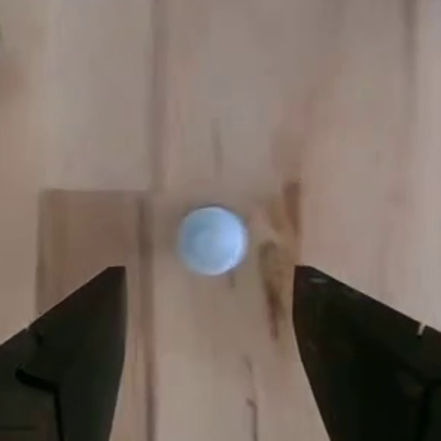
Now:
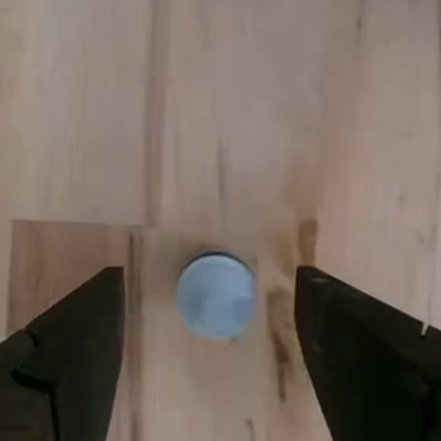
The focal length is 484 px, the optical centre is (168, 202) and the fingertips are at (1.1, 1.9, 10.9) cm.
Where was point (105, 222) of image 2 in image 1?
[118, 189]
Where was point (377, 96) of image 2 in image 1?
[352, 72]
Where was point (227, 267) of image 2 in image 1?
[222, 216]
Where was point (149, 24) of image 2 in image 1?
[151, 16]
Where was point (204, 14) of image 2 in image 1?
[199, 4]
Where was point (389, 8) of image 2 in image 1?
out of view
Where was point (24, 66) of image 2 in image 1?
[44, 57]
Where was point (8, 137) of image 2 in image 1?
[32, 120]
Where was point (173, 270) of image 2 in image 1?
[178, 227]
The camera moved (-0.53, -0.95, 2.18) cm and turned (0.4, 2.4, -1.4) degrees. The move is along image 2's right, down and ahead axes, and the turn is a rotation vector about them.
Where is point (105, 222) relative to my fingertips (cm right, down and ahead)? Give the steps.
Match in image 1: (118, 189)
Lens distortion: small
Corrected for the turn = (118, 189) rotated by (-0.4, -2.4, 1.4) degrees = (98, 191)
Parallax in y = 191 - 222 = -31 px
Pixels from centre = 191 - 202 = -11 px
Depth = (focal length * move down - pixels from centre * move ahead) / parallax = (484 * (-0.95) - (-11) * 2.18) / (-31) = (-459.8 - (-23.98)) / (-31) = -435.82 / (-31) = 14.1 cm
Right of the camera = (x - centre x) * depth / focal length = (105 - 168) * 14.1 / 484 = -1.8 cm
Down from the camera = (y - centre y) * depth / focal length = (222 - 202) * 14.1 / 484 = 0.6 cm
From the fingertips = (right, down, depth) - fingertips = (-1.8, 0.6, 14.1) - (1.1, 1.9, 10.9) = (-2.9, -1.3, 3.2) cm
Would closing now pinch that exact spot? no
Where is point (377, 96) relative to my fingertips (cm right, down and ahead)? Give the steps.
Match in image 1: (352, 72)
Lens distortion: small
Corrected for the turn = (352, 72) rotated by (-0.4, -2.4, 1.4) degrees = (332, 82)
Parallax in x = 332 - 377 = -45 px
Pixels from centre = 332 - 168 = 164 px
Depth = (focal length * move right - pixels from centre * move ahead) / parallax = (484 * (-0.53) - 164 * 2.18) / (-45) = (-256.52 - 357.52) / (-45) = -614.04 / (-45) = 13.6 cm
Right of the camera = (x - centre x) * depth / focal length = (377 - 168) * 13.6 / 484 = 5.9 cm
Down from the camera = (y - centre y) * depth / focal length = (96 - 202) * 13.6 / 484 = -3.0 cm
From the fingertips = (right, down, depth) - fingertips = (5.9, -3.0, 13.6) - (1.1, 1.9, 10.9) = (4.8, -4.9, 2.7) cm
Would closing now pinch that exact spot? no
